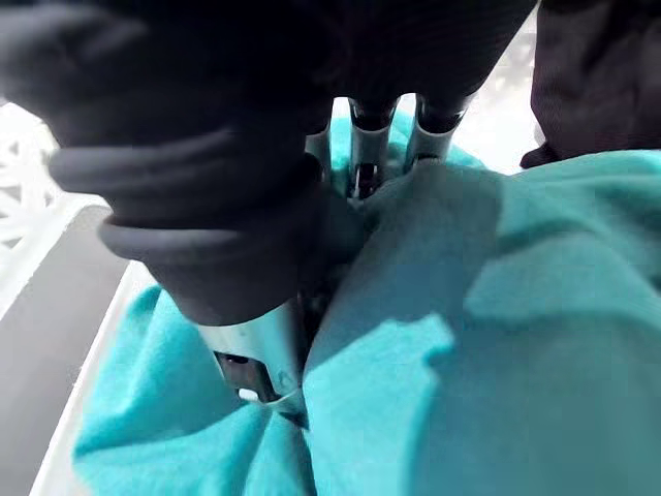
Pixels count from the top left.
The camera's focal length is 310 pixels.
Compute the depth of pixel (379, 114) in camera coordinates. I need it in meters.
Somewhere near 0.104 m.
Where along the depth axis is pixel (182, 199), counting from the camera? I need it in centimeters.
Its depth is about 5.3 cm.
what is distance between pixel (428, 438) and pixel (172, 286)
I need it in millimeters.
About 63 mm, straight-line.
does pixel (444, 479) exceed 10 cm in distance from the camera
no
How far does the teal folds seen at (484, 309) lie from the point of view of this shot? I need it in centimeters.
7.5 cm or so.
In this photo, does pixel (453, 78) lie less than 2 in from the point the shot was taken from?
no
